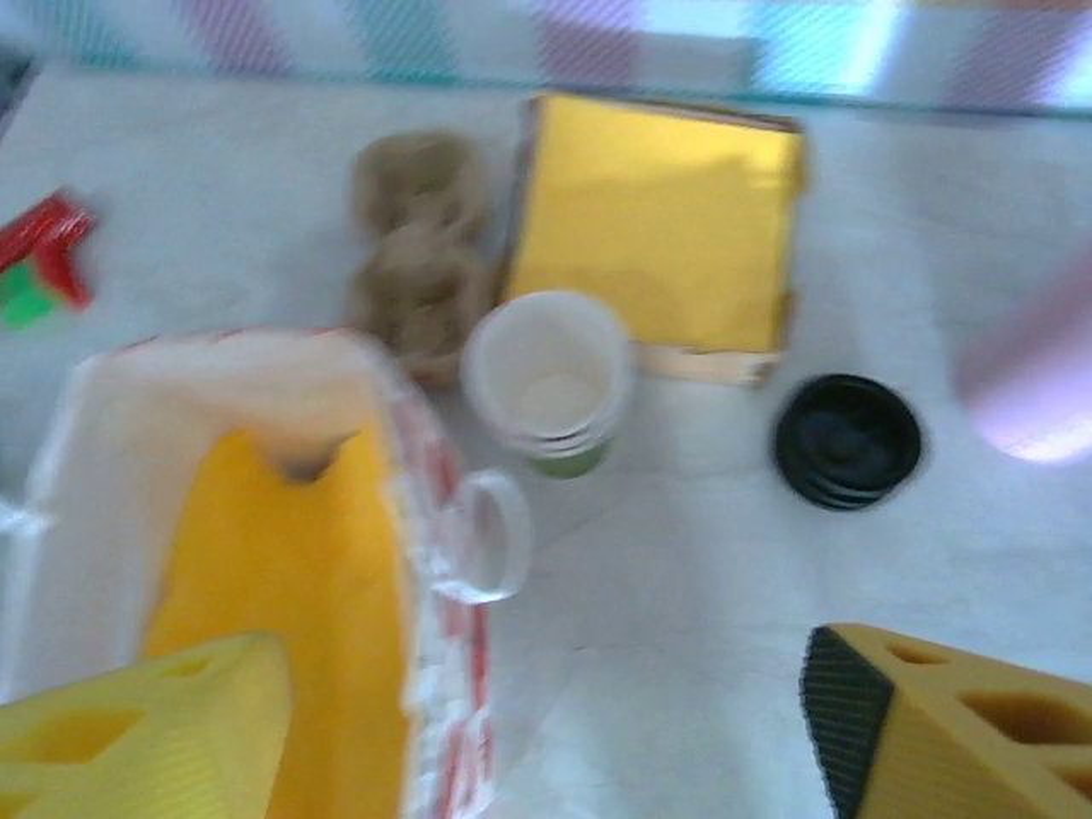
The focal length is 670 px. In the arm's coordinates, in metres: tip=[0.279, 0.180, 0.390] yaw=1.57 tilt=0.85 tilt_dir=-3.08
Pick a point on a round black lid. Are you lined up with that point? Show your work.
Round black lid: at (847, 439)
Where the gripper would land if lowered vertically: (590, 683)
Offset right in the picture ≈ 0.178 m
Offset up in the picture ≈ 0.149 m
Picture right, in the arm's axes = (cos(yaw), sin(yaw)) = (cos(1.57), sin(1.57)) = (0.001, 1.000)
Picture up, in the arm's axes = (-sin(yaw), cos(yaw)) = (-1.000, 0.001)
Move = offset right × picture right + offset up × picture up = 0.178 × (0.001, 1.000) + 0.149 × (-1.000, 0.001) = (-0.149, 0.178) m
Goal = tip + move = (0.279, 0.180) + (-0.149, 0.178) = (0.130, 0.358) m
Distance to move = √((-0.149)² + 0.178²) = 0.232 m
Lined up (within 0.02 m)? 0.232 ≥ 0.02, so no
